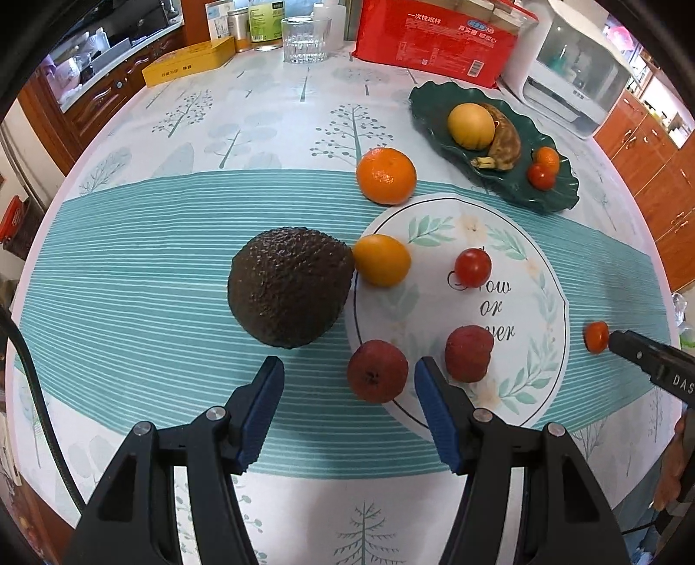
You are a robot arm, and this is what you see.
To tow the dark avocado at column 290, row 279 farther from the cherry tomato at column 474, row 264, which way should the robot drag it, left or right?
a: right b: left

b: left

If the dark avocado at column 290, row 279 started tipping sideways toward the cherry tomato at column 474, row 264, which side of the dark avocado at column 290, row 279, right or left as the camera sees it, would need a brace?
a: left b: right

b: right

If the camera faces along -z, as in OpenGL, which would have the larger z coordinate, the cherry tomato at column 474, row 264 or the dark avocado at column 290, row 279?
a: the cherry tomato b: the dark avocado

b: the dark avocado

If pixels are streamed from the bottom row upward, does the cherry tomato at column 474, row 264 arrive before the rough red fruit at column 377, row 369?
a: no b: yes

a: no

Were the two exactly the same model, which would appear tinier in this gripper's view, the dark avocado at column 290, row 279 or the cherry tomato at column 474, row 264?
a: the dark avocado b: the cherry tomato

b: the cherry tomato

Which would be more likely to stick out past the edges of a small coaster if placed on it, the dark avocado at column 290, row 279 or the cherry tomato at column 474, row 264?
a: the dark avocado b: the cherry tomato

a: the dark avocado

